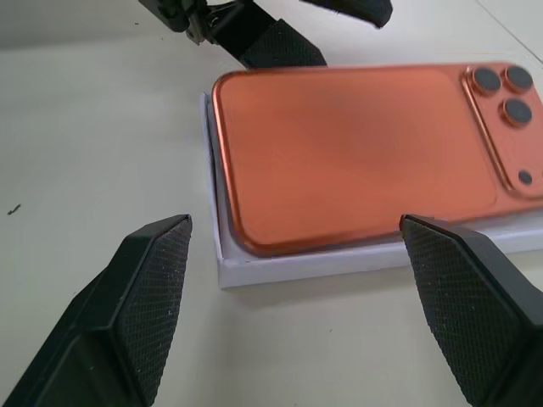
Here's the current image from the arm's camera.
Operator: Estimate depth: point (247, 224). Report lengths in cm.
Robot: 12.3 cm
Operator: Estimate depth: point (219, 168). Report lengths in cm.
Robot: 13.5 cm
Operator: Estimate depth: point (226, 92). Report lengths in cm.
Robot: 14.1 cm
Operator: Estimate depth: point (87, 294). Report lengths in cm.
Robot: 6.1 cm
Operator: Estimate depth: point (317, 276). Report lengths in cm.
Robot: 13.2 cm
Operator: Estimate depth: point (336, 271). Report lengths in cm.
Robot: 13.4 cm
